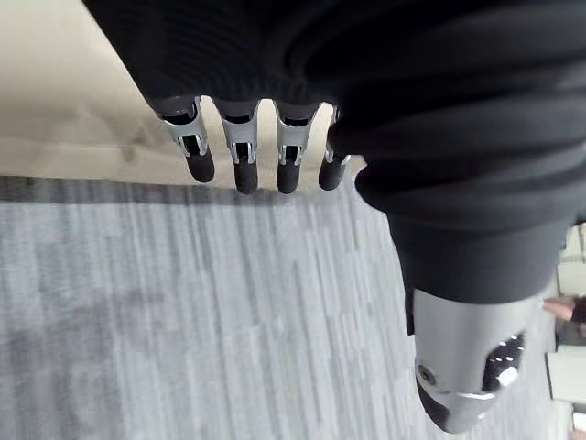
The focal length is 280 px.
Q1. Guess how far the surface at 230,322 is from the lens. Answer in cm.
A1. 74.3

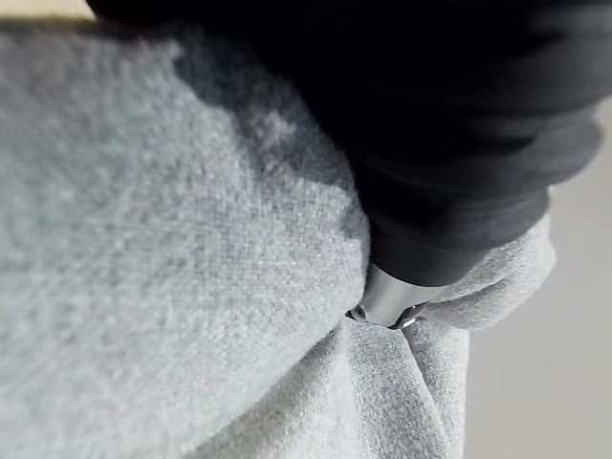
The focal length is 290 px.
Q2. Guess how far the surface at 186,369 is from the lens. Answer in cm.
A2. 5.5

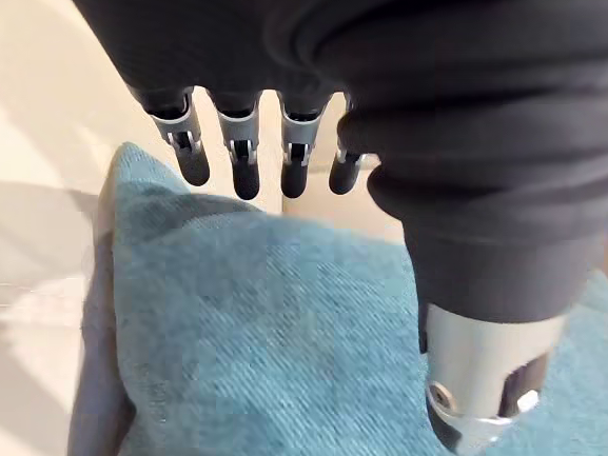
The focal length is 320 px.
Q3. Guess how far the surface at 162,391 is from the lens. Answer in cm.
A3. 12.3

